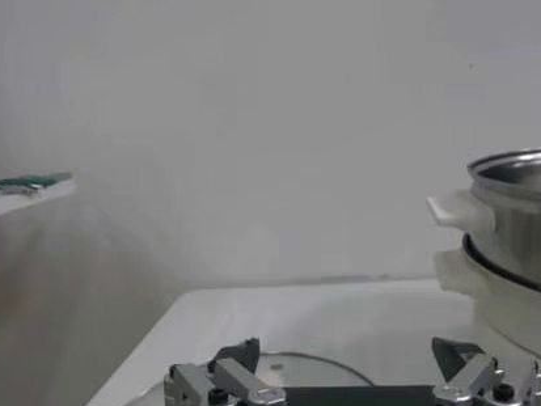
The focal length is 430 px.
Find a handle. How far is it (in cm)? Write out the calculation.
Location: (459, 211)
Edges: (431, 212), (493, 212)
Size in the image = 493 - 431 = 62 px
Actual size ≈ 4.8 cm
Depth = focal length · actual size / size in the image = 430 · 4.8 / 62 = 33.3 cm
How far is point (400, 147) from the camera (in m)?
0.65
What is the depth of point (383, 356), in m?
0.50
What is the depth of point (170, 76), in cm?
64.1
